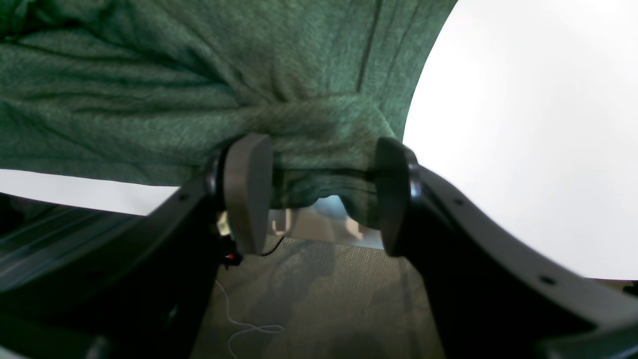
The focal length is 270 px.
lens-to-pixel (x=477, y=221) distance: 71 millimeters
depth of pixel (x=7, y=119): 149 millimeters
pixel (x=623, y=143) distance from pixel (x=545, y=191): 53 millimeters
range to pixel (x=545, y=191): 170 millimeters
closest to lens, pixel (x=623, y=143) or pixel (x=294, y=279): pixel (x=623, y=143)
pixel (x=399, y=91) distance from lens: 151 millimeters
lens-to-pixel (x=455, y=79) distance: 153 millimeters
